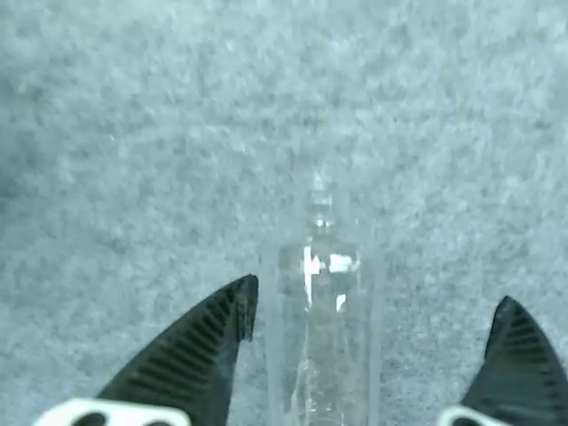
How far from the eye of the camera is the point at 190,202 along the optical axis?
0.15m

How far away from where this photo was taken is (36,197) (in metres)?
0.14

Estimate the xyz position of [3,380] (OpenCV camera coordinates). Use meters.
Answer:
(-0.123, 0.071, 0.168)

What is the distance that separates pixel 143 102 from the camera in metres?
0.14

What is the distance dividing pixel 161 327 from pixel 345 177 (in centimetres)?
9.5

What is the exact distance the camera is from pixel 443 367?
17.3 centimetres

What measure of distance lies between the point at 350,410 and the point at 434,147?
4.65 inches

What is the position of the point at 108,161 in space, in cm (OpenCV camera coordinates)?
(-6.6, -1.8, 14.2)

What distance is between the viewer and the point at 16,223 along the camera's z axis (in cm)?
14.8

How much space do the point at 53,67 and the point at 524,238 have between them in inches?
7.09

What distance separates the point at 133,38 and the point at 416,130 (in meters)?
0.10

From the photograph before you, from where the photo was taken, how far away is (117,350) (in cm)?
16.5

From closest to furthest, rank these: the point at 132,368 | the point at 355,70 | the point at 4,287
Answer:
the point at 132,368
the point at 355,70
the point at 4,287

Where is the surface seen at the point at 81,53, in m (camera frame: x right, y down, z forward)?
(-0.070, -0.052, 0.131)

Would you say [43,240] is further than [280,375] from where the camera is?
No

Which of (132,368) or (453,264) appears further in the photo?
(453,264)

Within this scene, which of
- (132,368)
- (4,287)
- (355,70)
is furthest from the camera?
(4,287)

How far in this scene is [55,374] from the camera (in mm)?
168

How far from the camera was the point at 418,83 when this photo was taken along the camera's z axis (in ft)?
0.45

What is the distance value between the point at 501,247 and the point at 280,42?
11.3cm

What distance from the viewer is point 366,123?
141 mm

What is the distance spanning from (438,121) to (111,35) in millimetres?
114

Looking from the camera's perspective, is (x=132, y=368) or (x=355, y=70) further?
(x=355, y=70)
